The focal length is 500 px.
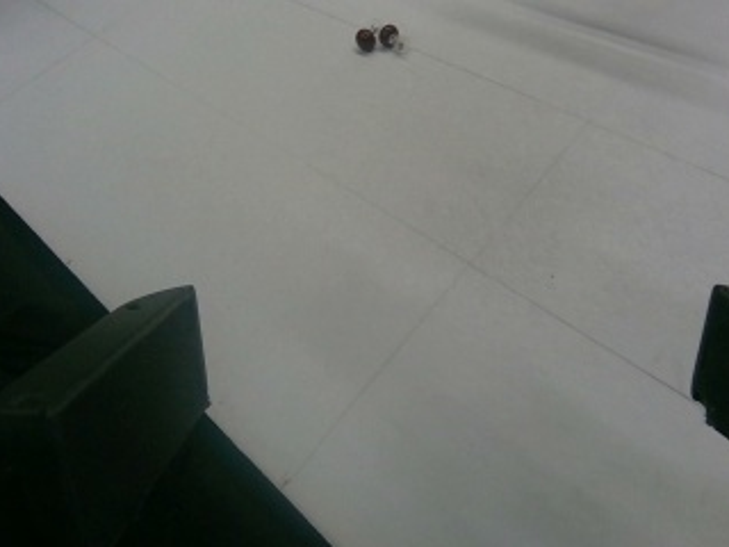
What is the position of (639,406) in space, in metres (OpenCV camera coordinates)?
(0.093, 0.045, 0.161)

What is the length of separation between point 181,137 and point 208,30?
0.294 ft

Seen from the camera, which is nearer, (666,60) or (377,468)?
(377,468)

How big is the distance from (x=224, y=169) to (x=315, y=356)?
0.378 ft

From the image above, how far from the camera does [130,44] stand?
12.84 inches

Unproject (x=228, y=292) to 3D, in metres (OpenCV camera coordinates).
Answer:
(-0.058, 0.008, 0.219)

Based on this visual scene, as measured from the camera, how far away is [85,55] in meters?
0.330

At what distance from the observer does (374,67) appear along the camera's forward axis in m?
0.268

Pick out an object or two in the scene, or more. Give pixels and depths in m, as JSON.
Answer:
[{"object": "beads", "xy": [377, 37], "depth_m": 0.280}]

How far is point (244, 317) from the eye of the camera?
21.1 centimetres

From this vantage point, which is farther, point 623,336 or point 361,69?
point 361,69

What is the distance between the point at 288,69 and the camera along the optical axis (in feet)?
0.926

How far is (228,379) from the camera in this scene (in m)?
0.200

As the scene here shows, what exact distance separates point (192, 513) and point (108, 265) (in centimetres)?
12.4

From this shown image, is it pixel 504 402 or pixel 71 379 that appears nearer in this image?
pixel 71 379

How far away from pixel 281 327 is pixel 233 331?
21 millimetres

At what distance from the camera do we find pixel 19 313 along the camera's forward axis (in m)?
0.285

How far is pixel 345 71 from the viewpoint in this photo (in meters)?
0.272
